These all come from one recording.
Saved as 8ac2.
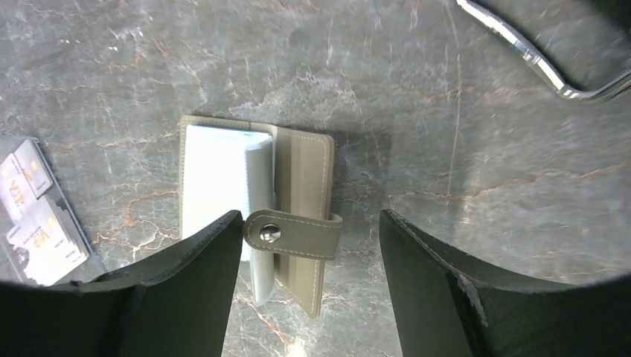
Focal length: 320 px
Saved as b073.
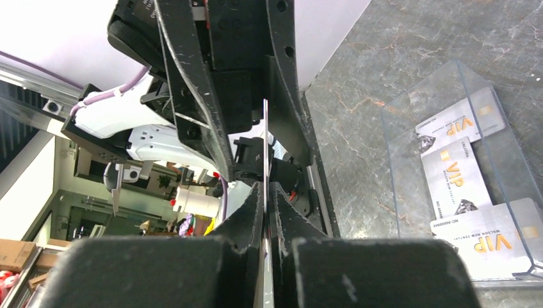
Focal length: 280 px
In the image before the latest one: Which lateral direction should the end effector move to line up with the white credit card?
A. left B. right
A.
